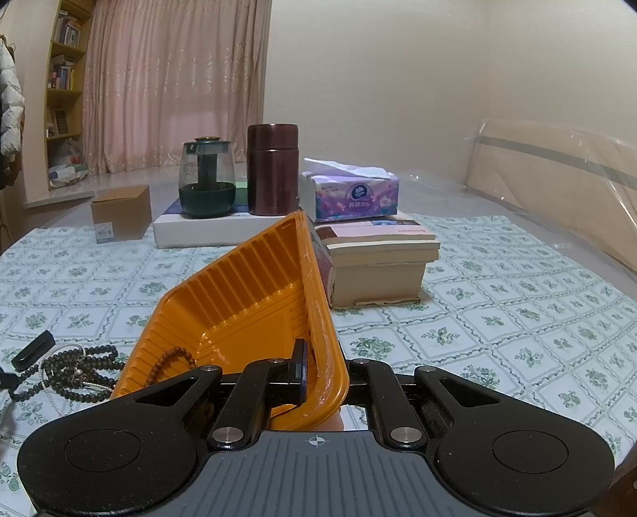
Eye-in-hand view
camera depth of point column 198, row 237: 23.0 inches
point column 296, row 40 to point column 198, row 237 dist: 46.6 inches
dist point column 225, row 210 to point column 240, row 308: 13.6 inches
